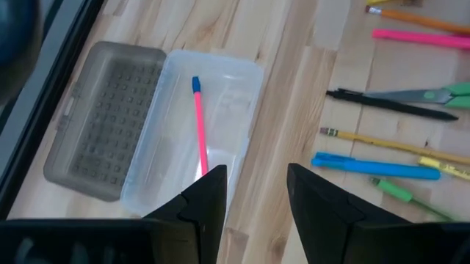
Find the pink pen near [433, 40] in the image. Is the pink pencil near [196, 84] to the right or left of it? left
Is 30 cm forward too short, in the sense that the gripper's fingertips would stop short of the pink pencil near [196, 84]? no
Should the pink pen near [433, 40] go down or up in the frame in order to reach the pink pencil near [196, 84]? down
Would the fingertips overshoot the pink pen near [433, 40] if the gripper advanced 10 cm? no
